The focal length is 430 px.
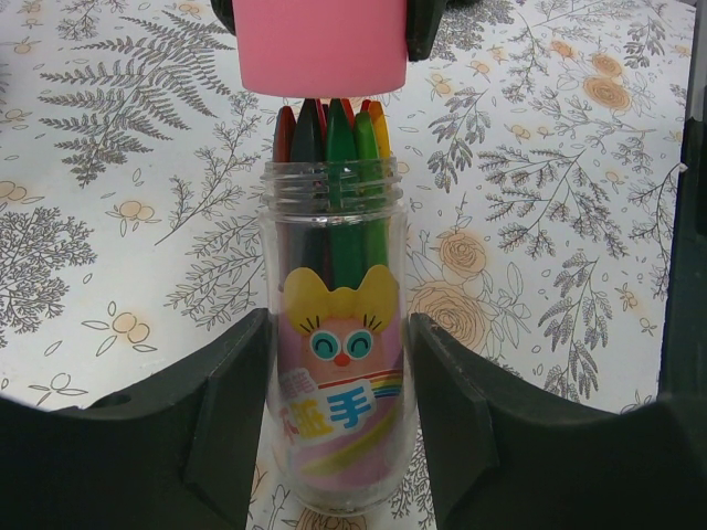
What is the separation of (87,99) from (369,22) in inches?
8.68

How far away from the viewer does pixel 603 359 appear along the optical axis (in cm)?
21.5

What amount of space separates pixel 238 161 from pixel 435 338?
0.550ft

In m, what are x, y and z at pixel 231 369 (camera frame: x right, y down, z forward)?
(-0.025, 0.023, 0.097)

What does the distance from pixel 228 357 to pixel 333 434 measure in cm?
4.2

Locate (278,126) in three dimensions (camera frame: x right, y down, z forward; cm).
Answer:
(-1.7, -3.6, 11.0)

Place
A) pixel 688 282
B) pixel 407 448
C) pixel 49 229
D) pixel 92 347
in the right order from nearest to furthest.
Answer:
pixel 407 448
pixel 92 347
pixel 49 229
pixel 688 282

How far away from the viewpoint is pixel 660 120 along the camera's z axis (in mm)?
332

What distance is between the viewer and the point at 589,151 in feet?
0.976

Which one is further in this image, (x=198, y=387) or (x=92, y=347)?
(x=92, y=347)

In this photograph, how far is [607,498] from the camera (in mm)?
45

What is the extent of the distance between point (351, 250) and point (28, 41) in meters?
0.278

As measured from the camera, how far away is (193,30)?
11.45 inches

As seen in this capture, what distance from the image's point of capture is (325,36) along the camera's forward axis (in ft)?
0.289

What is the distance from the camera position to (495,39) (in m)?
0.351

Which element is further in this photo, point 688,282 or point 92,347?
point 688,282

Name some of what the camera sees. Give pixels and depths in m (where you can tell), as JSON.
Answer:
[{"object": "pink cap", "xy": [320, 43], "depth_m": 0.089}, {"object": "clear crayon tube", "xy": [337, 239]}]

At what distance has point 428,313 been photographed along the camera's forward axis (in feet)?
0.694
